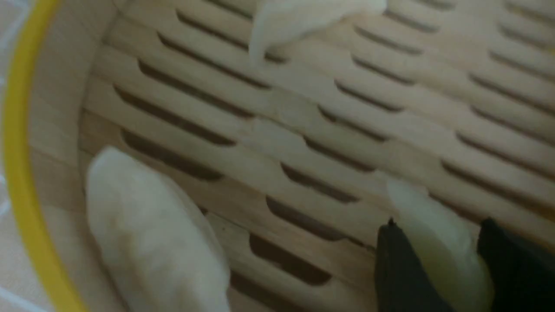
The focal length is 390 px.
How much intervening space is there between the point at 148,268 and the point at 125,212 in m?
0.02

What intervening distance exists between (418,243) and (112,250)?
0.10 metres

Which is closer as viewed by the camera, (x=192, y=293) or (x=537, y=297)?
(x=537, y=297)

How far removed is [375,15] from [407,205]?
8.7 cm

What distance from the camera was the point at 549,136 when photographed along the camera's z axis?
0.513 ft

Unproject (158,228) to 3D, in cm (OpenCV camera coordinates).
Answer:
(-3.8, 2.1, 12.6)

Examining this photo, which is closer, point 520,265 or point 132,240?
point 520,265

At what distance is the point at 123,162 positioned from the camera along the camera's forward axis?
0.13 metres

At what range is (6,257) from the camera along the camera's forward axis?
16.6cm

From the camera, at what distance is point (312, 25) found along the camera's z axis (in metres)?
0.17

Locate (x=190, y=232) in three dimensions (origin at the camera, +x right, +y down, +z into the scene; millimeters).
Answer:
(-27, 22, 126)

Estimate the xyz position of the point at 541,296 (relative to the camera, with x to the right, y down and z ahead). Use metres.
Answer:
(0.063, 0.032, 0.094)

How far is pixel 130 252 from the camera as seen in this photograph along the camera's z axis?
0.12 m

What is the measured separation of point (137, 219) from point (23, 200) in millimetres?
32

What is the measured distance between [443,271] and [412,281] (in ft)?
0.14

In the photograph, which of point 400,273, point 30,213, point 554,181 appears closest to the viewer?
point 400,273

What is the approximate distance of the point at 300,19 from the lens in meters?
0.17

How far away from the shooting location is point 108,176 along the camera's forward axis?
0.13 meters

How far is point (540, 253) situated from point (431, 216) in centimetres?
3.8

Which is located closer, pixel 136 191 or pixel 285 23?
pixel 136 191

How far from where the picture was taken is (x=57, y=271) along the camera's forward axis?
107 mm

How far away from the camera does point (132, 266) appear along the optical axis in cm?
12.3

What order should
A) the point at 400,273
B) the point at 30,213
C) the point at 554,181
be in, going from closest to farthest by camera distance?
the point at 400,273, the point at 30,213, the point at 554,181
